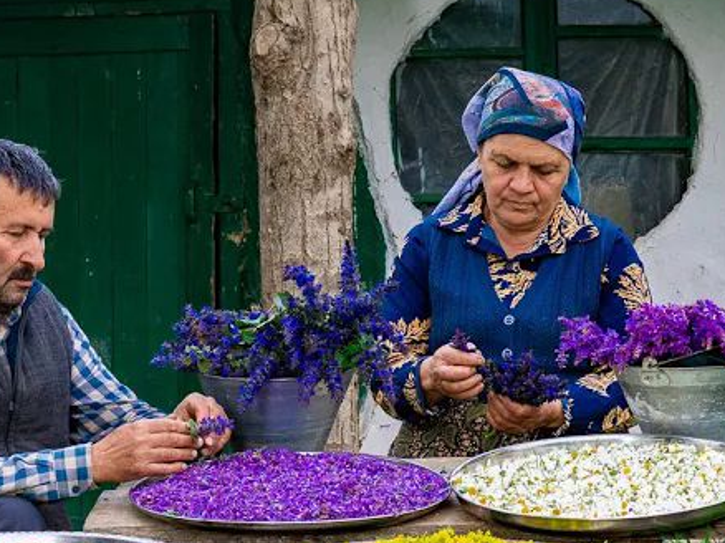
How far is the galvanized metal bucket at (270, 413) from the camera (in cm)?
337.1
